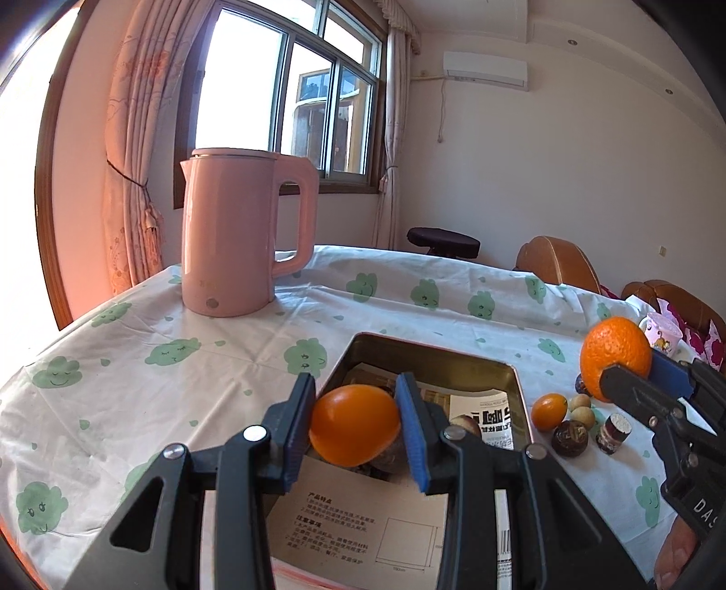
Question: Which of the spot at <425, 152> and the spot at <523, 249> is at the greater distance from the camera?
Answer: the spot at <425, 152>

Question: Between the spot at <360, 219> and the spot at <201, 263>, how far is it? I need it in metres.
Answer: 1.94 m

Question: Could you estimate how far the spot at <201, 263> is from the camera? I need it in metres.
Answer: 0.31 m

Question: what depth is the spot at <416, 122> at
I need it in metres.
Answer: 2.12 m

